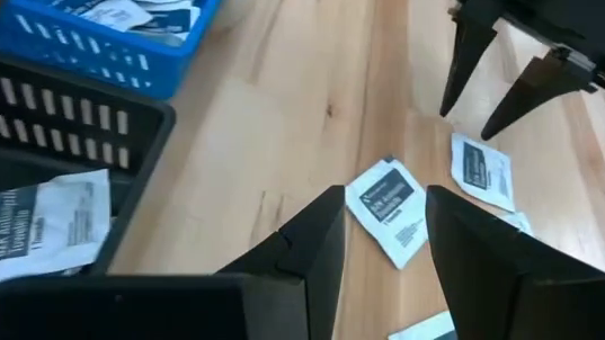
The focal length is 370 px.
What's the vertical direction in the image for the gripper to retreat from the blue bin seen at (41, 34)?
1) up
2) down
2
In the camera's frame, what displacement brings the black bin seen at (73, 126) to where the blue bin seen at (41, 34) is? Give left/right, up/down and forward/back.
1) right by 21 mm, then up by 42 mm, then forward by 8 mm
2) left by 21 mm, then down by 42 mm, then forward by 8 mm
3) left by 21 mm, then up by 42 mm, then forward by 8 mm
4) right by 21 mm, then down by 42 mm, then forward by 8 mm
3
